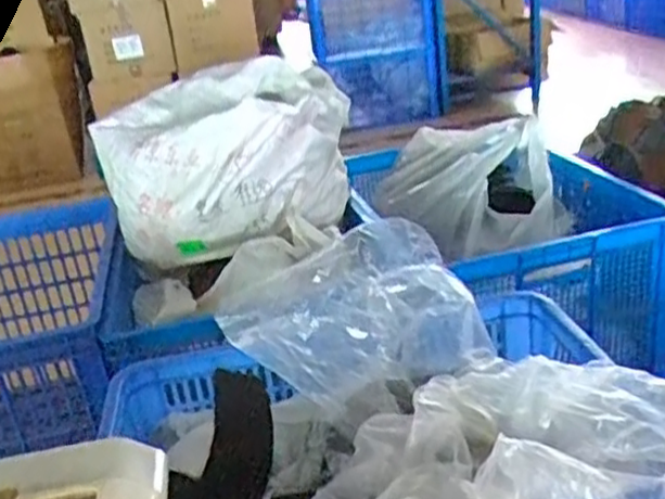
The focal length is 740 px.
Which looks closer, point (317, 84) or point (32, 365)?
point (32, 365)

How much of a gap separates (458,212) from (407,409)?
95.7 cm

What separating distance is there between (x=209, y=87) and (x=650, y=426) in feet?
3.815

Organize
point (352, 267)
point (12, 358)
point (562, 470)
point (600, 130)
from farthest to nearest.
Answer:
point (600, 130) → point (12, 358) → point (352, 267) → point (562, 470)

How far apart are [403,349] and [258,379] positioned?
20.5 centimetres

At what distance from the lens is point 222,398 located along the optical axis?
37.29 inches

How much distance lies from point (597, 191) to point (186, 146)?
933 mm

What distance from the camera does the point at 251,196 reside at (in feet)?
4.768

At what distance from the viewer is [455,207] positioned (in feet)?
5.759

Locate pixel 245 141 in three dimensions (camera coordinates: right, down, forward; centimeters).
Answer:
(-16.4, -20.4, 139.4)

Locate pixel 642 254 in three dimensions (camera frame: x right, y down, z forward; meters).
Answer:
(0.616, 0.010, 1.475)

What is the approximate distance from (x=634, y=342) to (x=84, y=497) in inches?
57.04

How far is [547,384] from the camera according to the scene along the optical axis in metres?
0.756

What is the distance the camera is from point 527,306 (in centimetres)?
101.2

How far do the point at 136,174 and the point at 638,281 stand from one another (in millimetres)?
1049

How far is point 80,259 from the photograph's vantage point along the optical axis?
194.6 cm

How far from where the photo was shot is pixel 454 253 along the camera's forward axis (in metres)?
1.874

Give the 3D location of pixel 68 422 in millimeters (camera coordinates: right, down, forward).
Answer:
(-481, 315, 1341)

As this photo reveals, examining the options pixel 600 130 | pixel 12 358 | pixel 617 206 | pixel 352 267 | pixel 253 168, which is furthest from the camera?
pixel 600 130

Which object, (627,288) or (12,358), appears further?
(627,288)

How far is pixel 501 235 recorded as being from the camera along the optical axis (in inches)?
71.69

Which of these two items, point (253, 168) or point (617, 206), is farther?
point (617, 206)

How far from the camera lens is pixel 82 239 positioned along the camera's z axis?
1.931m
